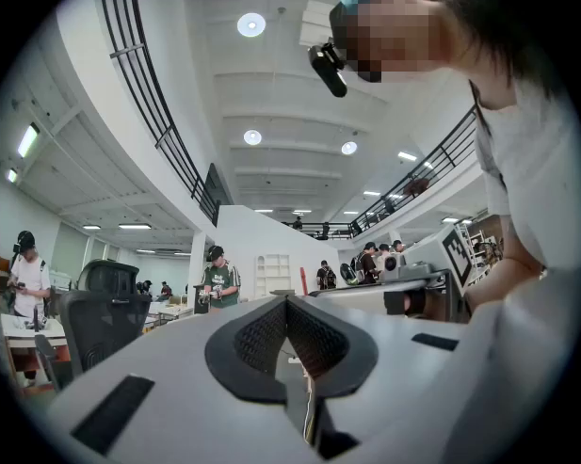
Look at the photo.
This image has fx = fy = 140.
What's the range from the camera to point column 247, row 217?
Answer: 174.8in
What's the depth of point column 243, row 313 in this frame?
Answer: 2.9in
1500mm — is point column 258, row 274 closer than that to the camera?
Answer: No
